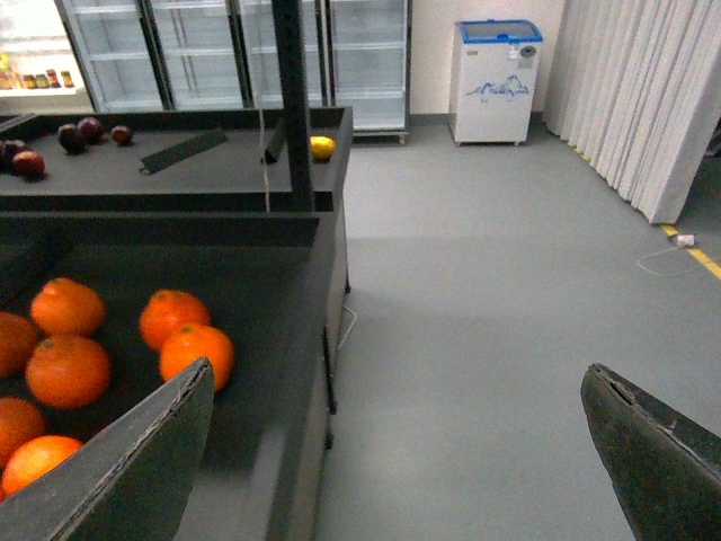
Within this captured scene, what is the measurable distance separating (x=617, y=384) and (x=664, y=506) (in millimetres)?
22

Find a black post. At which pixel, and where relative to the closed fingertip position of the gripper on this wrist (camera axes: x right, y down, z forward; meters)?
(292, 90), offset (-0.127, -0.345, 0.678)

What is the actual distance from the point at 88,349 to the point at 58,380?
2.02 inches

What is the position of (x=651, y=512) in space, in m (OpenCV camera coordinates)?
(0.052, 0.042, 0.079)

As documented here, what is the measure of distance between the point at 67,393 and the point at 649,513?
0.636 m

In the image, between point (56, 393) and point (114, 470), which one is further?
point (56, 393)

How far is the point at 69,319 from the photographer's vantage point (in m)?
0.667

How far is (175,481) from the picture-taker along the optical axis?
0.269ft

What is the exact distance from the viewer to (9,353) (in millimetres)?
625

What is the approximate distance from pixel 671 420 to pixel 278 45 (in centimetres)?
81.5

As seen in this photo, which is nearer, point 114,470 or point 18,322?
point 114,470

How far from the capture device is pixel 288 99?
0.786 m

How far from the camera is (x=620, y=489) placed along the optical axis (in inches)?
3.43

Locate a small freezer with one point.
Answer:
[496, 68]

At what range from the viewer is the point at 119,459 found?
0.222ft

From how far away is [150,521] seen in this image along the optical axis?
7.5 centimetres

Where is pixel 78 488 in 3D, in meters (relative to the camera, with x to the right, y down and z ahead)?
(-0.040, 0.030, 0.062)

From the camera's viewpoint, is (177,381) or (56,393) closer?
(177,381)

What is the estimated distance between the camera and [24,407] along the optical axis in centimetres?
53.8
